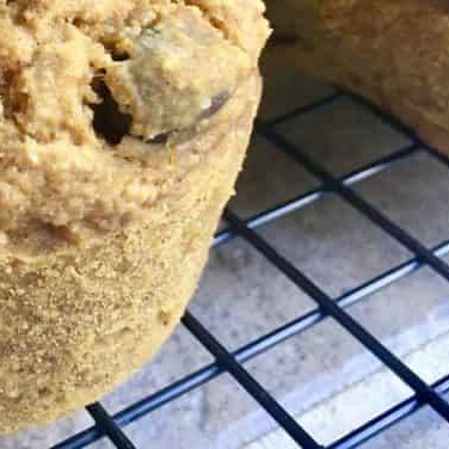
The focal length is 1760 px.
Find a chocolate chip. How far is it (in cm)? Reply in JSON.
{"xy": [200, 118], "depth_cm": 19.2}
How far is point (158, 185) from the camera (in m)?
0.190
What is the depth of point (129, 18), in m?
0.194
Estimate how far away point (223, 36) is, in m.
0.200
